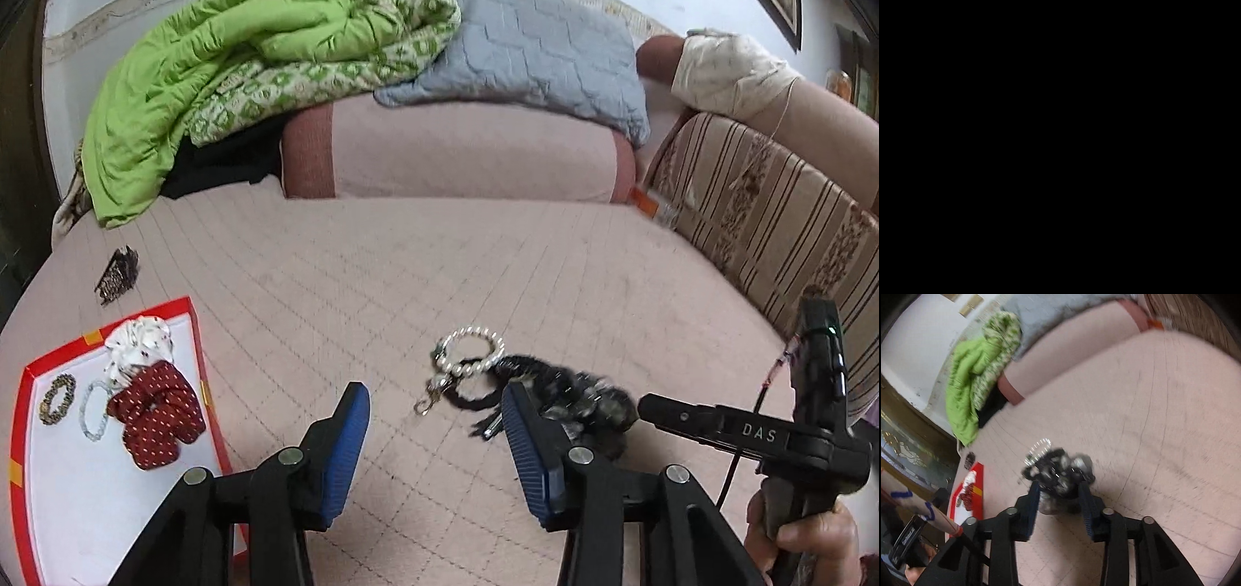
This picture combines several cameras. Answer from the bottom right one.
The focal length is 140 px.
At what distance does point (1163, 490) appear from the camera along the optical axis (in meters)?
0.124

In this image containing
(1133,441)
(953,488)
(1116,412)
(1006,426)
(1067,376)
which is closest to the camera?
(1133,441)

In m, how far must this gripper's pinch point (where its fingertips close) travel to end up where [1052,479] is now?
0.047

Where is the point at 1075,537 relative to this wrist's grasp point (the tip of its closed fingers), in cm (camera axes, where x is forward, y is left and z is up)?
(2.8, -2.2, -8.3)

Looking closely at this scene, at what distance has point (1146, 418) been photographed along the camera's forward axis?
7.40 inches

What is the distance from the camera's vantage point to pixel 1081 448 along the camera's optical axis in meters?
0.244

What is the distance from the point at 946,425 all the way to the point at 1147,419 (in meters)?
1.507

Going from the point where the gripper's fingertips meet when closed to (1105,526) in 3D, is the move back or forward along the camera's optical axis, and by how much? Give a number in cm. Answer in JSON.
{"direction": "back", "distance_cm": 5.9}

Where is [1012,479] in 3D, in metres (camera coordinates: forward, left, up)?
(0.316, 0.113, -0.075)

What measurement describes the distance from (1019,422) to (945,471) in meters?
1.023

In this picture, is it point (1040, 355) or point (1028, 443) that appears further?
point (1040, 355)

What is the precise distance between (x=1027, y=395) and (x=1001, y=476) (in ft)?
1.331

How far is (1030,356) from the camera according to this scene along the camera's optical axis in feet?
1.576

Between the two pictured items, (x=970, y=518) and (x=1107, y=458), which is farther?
(x=1107, y=458)

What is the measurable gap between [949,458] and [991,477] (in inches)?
39.65

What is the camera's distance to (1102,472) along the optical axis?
194 millimetres

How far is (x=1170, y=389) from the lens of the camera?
17.6cm

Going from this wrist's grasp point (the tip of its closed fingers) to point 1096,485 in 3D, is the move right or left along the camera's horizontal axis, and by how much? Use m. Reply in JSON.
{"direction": "right", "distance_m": 0.054}

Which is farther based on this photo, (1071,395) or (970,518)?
(1071,395)

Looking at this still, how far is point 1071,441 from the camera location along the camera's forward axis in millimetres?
267

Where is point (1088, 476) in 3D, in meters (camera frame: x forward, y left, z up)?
(0.170, -0.038, -0.035)

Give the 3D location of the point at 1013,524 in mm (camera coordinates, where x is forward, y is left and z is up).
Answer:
(72, 27, -46)

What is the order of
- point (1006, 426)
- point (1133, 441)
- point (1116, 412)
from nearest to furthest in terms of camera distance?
point (1133, 441) → point (1116, 412) → point (1006, 426)

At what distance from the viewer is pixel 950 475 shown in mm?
949

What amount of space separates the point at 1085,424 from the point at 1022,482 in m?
0.181

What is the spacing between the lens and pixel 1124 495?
155 millimetres

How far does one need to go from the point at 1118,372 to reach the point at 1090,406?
0.133 meters
